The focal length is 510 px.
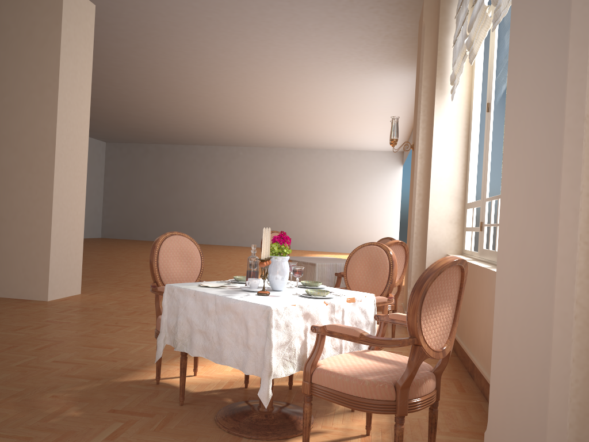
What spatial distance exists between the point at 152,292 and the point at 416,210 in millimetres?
3231

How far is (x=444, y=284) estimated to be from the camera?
2017 millimetres

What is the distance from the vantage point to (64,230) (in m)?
6.00

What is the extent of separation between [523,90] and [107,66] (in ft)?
33.9

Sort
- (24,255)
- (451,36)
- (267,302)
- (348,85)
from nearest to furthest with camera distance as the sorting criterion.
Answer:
(267,302) → (451,36) → (24,255) → (348,85)

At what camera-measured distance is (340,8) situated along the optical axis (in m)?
6.98

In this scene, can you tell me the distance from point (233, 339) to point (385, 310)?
1.26 meters

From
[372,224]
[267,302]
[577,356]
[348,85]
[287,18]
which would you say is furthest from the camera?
[372,224]

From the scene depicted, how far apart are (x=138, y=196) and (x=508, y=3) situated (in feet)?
64.8

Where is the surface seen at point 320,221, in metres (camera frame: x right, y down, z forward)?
(1.00, -0.23, 19.99)

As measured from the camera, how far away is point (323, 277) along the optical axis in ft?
15.2

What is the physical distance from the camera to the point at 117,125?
56.0 ft

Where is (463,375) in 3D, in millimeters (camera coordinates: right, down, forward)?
(1213, 1065, 3664)

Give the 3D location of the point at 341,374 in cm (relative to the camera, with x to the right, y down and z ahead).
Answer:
(19, 59, 205)

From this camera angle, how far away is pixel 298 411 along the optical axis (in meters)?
2.72

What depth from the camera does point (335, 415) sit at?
109 inches

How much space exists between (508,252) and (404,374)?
0.70 metres

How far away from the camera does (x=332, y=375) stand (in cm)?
207

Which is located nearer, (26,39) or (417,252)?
(417,252)

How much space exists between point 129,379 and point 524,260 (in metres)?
2.60

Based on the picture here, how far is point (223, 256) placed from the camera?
557 inches

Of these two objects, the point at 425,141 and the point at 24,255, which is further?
the point at 24,255

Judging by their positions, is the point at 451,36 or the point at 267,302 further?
the point at 451,36
